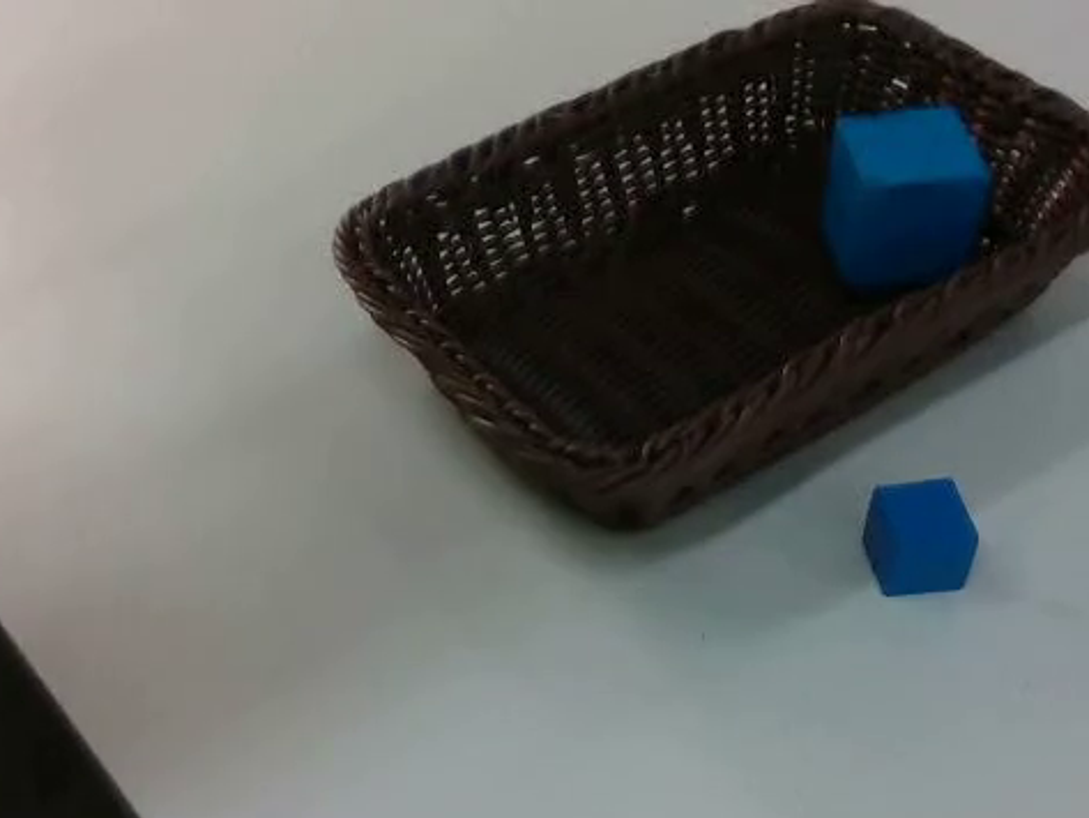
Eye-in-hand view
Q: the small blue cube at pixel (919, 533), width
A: 1.6 inches
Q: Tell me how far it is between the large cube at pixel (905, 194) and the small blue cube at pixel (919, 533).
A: 6.1 inches
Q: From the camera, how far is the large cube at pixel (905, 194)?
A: 22.2 inches
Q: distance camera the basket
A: 19.1 inches
